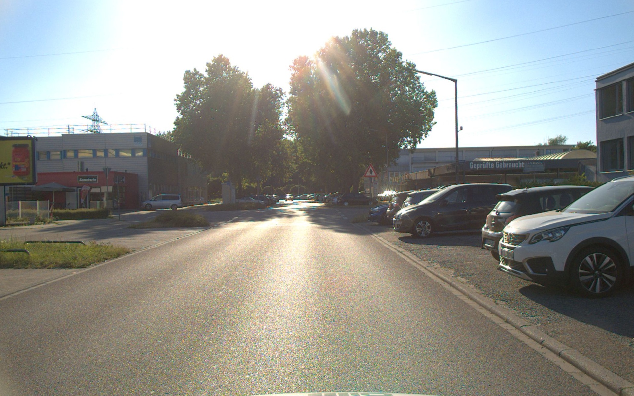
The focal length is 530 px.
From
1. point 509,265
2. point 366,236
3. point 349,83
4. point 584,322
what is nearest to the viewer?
point 584,322

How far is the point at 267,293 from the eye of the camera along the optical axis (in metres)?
8.51

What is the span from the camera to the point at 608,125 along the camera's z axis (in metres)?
32.2

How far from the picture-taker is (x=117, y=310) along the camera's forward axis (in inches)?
297

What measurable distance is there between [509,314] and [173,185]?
7313cm

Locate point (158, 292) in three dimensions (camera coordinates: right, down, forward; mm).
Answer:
(-2711, 1544, 8812)

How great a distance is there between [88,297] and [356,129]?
5716 cm

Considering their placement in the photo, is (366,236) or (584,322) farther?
(366,236)

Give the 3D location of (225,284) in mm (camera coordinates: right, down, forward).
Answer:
(-1692, 1502, 9322)

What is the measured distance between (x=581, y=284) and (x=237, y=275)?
6.08 metres

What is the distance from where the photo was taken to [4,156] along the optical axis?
3330 cm

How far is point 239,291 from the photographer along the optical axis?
8670 mm

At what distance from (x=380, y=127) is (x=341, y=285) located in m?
60.7

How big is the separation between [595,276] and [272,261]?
7.05m

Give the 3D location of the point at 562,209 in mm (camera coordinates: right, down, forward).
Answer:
(4043, 237, 8966)

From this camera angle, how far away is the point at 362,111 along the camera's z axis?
62377 millimetres

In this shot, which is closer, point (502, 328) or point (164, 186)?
point (502, 328)

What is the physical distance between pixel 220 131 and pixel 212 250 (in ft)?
175

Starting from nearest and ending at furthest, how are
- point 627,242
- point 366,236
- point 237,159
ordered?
1. point 627,242
2. point 366,236
3. point 237,159

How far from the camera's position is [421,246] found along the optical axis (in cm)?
1507

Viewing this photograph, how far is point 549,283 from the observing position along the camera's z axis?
24.9 feet

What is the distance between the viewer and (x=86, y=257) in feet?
45.3

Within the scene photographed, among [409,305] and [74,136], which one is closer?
[409,305]
